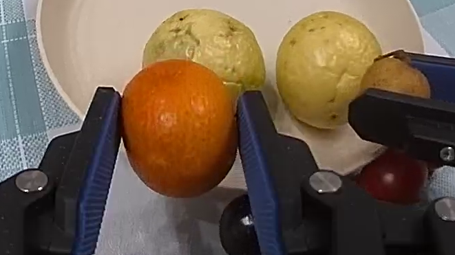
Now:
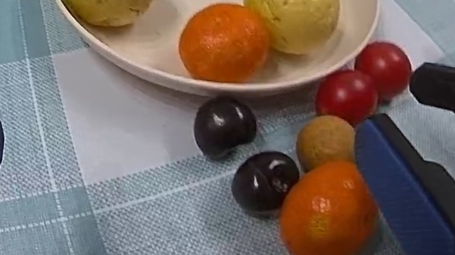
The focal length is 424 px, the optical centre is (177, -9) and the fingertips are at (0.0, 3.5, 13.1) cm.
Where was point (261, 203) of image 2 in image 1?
out of view
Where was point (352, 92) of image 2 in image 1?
[400, 175]
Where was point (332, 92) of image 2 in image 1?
[377, 175]
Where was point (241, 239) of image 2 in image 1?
out of view
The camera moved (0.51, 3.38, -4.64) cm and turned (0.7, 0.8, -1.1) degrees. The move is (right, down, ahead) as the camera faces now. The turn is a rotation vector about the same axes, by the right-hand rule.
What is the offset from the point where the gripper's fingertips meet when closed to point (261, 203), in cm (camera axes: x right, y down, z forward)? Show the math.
Match in image 1: out of view, so can't triangulate
Estimated depth ~ 16.4 cm
Right of the camera ~ 3.6 cm
Down from the camera ~ 9.2 cm
Offset = (right, down, depth) - fingertips = (3.6, 9.2, 16.4) - (0.0, 3.5, 13.1) = (3.6, 5.7, 3.3) cm
Is that point where the fingertips would close? no
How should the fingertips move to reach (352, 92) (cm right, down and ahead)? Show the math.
Match in image 1: (400, 175)
Lens distortion: too large to triangulate
Estimated depth ~ 20.2 cm
Right of the camera ~ 9.0 cm
Down from the camera ~ 5.3 cm
Offset = (right, down, depth) - fingertips = (9.0, 5.3, 20.2) - (0.0, 3.5, 13.1) = (9.0, 1.8, 7.1) cm
Is that point where the fingertips would close? no
